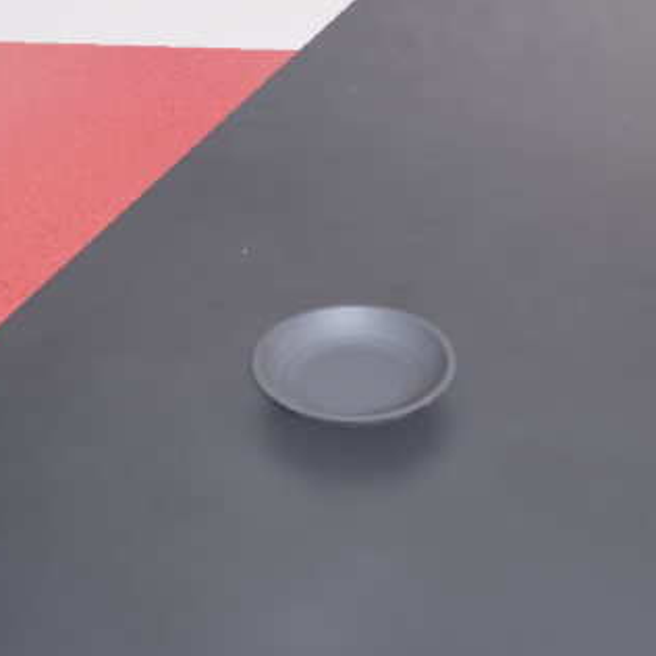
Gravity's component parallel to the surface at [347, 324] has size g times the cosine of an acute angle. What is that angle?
Around 44 degrees.
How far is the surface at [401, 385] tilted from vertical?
Around 88 degrees.
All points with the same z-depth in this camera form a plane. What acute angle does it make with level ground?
Around 57 degrees.
